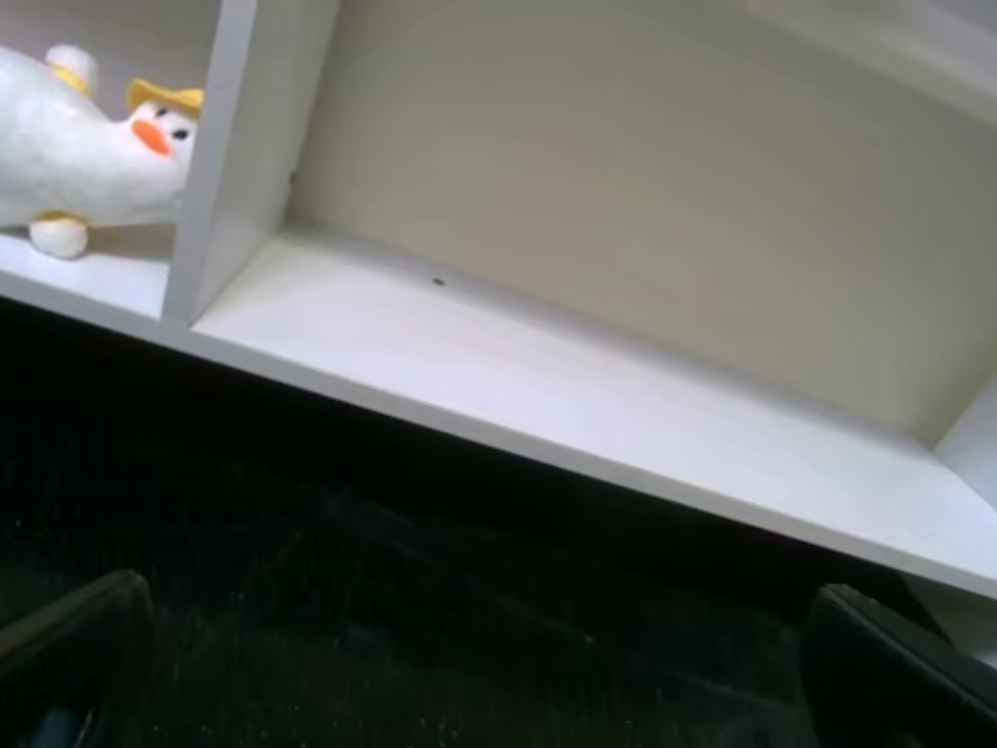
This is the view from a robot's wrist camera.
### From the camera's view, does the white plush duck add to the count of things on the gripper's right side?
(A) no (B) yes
(A)

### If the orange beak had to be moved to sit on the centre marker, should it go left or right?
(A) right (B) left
(A)

